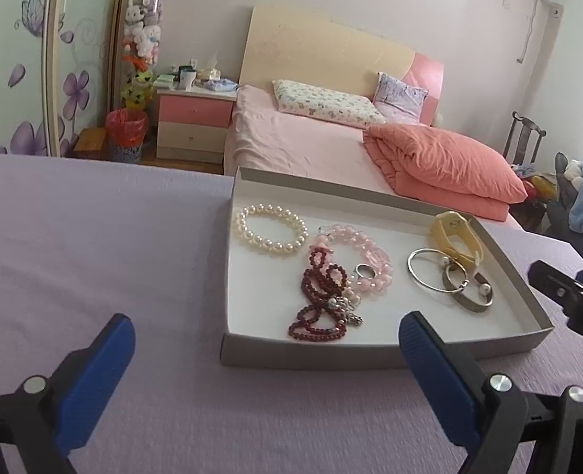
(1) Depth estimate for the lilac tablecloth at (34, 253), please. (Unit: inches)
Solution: Roughly 8in from the viewpoint.
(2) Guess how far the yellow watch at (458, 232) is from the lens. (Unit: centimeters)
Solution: 38cm, roughly.
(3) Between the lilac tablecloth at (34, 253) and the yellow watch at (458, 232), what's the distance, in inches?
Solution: Just about 18in.
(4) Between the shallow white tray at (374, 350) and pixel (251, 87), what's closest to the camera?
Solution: The shallow white tray at (374, 350) is closest.
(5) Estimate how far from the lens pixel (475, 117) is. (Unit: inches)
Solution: Somewhere near 94in.
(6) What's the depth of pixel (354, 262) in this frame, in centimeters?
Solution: 30cm.
